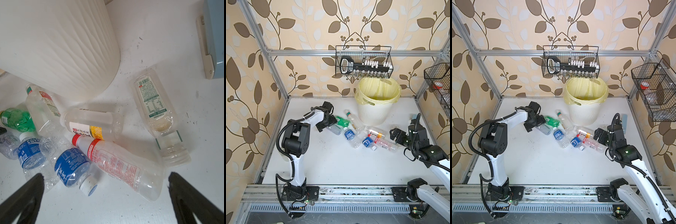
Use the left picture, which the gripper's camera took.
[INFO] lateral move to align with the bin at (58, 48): 6.8 centimeters to the left
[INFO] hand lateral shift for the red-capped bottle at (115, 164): 1.7 centimeters to the right
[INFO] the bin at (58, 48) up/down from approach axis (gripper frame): 7.9 centimeters up
